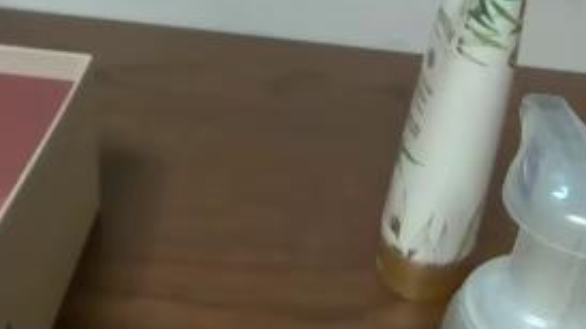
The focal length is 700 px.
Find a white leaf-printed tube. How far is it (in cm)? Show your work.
Position in the image: (433, 212)
Opposite edges: (422, 69), (507, 89)
Size in the image = sqrt((507 - 422)^2 + (89 - 69)^2) = 87 px
True size ≈ 3.9 cm
Distance = focal length * true size / size in the image = 700 * 3.9 / 87 = 31.4 cm
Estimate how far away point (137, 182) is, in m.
0.41
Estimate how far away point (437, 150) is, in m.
0.31
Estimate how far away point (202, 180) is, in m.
0.42
